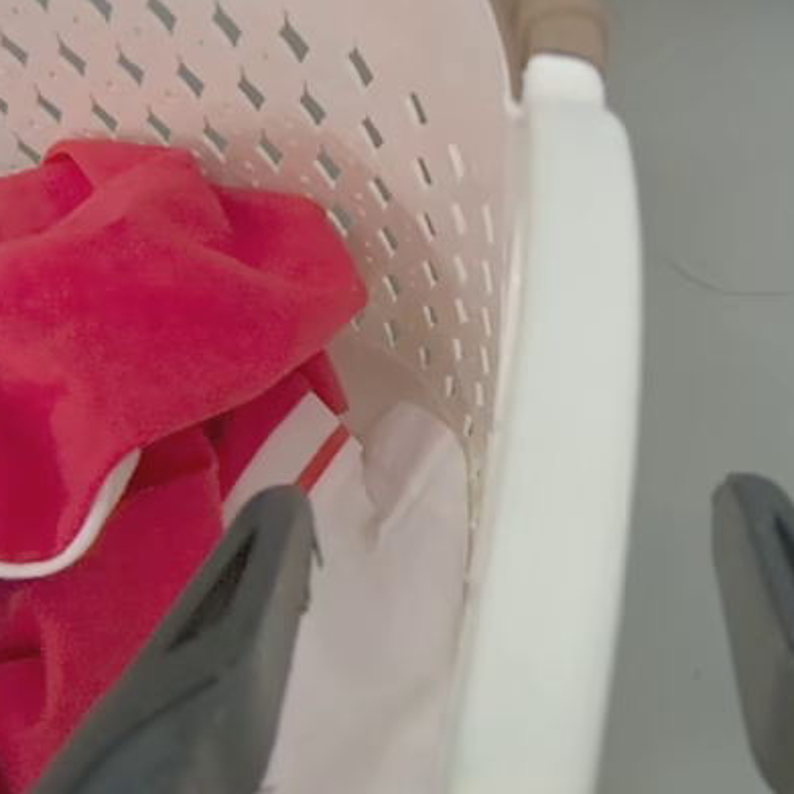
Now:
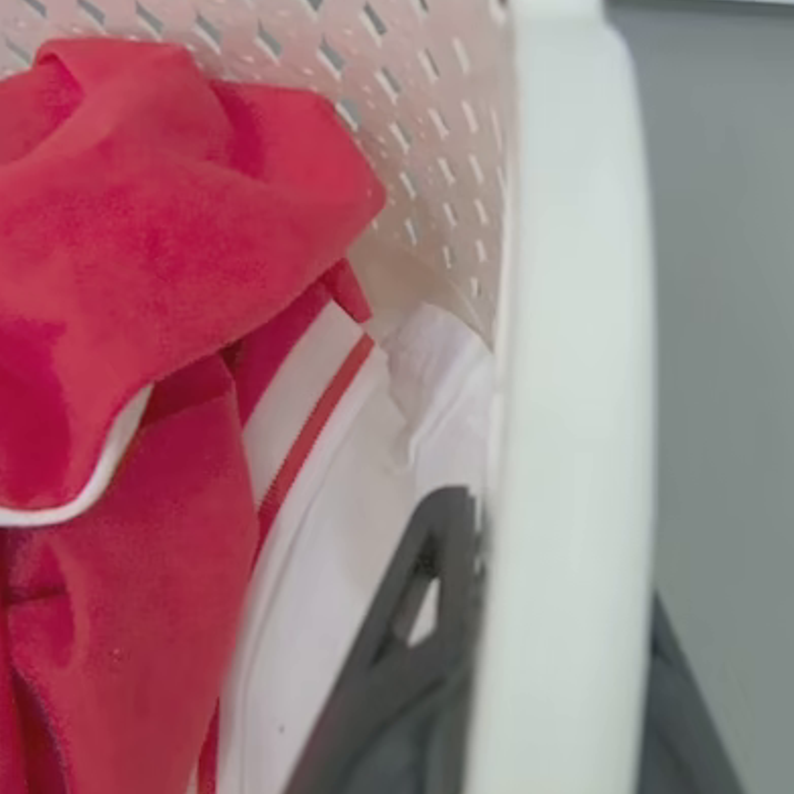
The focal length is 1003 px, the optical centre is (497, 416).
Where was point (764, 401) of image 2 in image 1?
out of view
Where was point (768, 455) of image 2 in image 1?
out of view
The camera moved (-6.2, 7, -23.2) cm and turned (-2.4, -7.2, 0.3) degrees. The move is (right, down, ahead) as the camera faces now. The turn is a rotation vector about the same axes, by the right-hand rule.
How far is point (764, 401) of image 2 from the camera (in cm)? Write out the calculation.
Match in image 1: out of view, so can't triangulate
Depth ≈ 32.4 cm
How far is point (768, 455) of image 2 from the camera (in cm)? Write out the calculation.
Match in image 1: out of view, so can't triangulate
Depth ≈ 32.0 cm
